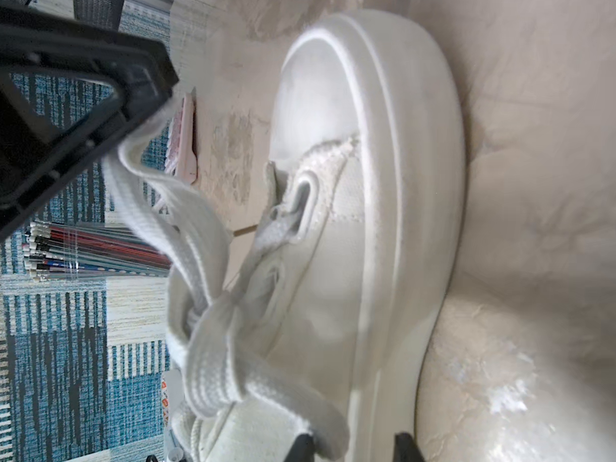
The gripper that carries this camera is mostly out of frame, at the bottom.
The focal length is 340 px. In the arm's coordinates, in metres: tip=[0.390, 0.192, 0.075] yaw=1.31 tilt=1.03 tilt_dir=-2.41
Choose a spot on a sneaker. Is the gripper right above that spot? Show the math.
Sneaker: at (333, 263)
Where the gripper would land: (349, 457)
Gap right in the picture: about -0.018 m
Gap up in the picture: about 0.050 m
Picture right, in the arm's axes = (cos(yaw), sin(yaw)) = (cos(1.31), sin(1.31)) = (0.258, 0.966)
Picture up, in the arm's axes = (-sin(yaw), cos(yaw)) = (-0.966, 0.258)
Move = gap right * picture right + gap up * picture up = -0.018 * (0.258, 0.966) + 0.050 * (-0.966, 0.258) = (-0.053, -0.004) m
Target = tip + move = (0.390, 0.192) + (-0.053, -0.004) = (0.337, 0.188) m
Distance to move = sqrt((-0.053)^2 + (-0.004)^2) = 0.053 m
Lined up (within 0.02 m)? 0.053 >= 0.02, so no
